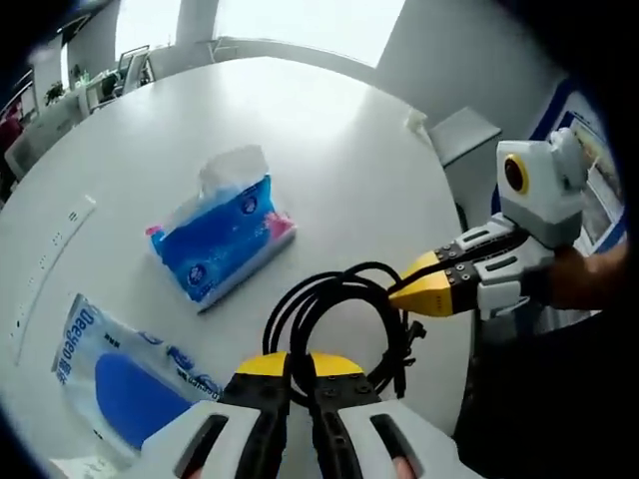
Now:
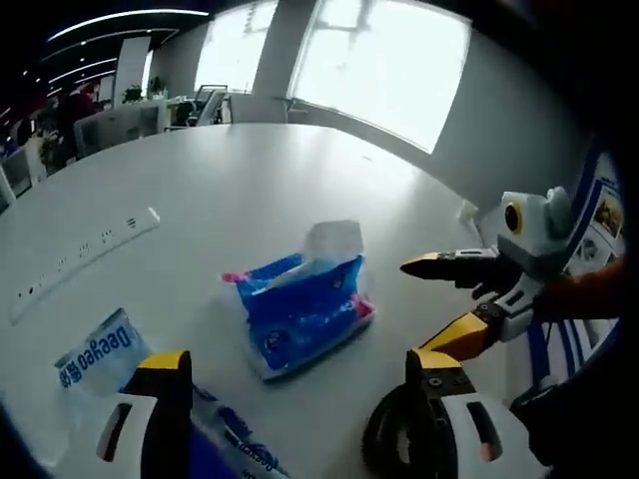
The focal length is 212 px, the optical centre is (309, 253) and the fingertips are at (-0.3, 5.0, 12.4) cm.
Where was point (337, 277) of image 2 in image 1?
[248, 202]
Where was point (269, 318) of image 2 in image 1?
[183, 257]
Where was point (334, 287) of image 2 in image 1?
[248, 212]
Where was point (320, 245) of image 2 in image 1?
[221, 176]
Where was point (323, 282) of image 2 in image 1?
[233, 210]
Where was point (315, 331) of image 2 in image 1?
[232, 258]
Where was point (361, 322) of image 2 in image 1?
[281, 239]
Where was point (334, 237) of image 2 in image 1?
[236, 164]
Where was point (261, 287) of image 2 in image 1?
[168, 231]
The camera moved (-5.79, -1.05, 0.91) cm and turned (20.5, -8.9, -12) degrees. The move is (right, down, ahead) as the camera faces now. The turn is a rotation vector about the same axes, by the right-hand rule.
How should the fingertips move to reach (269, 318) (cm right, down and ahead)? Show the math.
Match in image 1: (183, 257)
Lens distortion: too large to triangulate
Depth by eye ≈ 15.5 cm
Right of the camera ≈ -3.0 cm
Down from the camera ≈ 5.0 cm
From the fingertips = (right, down, depth) − fingertips = (-3.0, 5.0, 15.5) − (-0.3, 5.0, 12.4) = (-2.7, 0.0, 3.1) cm
Would the fingertips close on that exact spot? no
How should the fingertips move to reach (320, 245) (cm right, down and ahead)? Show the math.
Match in image 1: (221, 176)
Lens distortion: too large to triangulate
Depth by eye ≈ 17.1 cm
Right of the camera = (x − centre x) × depth / focal length = (320 − 309) × 17.1 / 212 = 0.9 cm
Down from the camera = (y − centre y) × depth / focal length = (245 − 253) × 17.1 / 212 = -0.6 cm
From the fingertips = (right, down, depth) − fingertips = (0.9, -0.6, 17.1) − (-0.3, 5.0, 12.4) = (1.2, -5.6, 4.7) cm
Would the fingertips close on that exact spot? no
